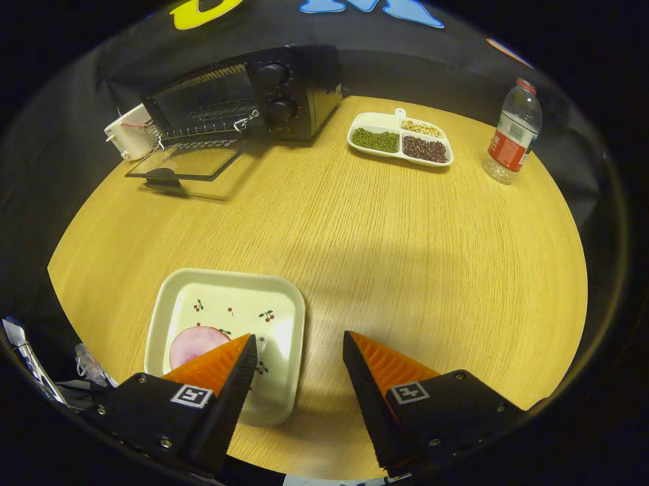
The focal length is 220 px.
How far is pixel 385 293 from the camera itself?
0.171 m

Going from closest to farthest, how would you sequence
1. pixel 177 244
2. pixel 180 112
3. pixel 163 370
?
pixel 163 370 < pixel 177 244 < pixel 180 112

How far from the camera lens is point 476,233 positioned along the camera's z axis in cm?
19.3

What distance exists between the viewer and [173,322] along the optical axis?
0.523ft

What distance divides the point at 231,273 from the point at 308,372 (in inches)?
4.55

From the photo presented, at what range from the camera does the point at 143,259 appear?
8.11 inches

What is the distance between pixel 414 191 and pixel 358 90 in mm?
403

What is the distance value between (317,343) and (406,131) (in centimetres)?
33.8

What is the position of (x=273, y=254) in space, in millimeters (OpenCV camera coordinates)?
(-48, 13, 200)

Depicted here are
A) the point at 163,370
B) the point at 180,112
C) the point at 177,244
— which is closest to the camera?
the point at 163,370

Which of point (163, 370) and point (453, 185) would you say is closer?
point (163, 370)

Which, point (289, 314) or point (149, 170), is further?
point (149, 170)

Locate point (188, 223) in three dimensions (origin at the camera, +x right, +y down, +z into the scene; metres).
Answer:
(-0.169, -0.029, 0.231)

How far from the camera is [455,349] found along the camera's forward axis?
0.135 m

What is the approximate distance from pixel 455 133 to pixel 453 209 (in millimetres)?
244

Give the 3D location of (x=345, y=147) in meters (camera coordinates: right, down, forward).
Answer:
(0.034, -0.157, 0.286)

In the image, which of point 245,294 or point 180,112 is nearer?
point 245,294

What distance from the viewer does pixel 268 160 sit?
0.286 metres

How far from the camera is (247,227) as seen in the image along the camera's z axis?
0.723 feet

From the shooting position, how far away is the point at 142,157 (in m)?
0.371

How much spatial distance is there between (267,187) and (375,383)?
0.818 ft

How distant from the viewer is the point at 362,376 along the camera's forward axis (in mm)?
93

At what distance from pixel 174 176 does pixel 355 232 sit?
241 millimetres
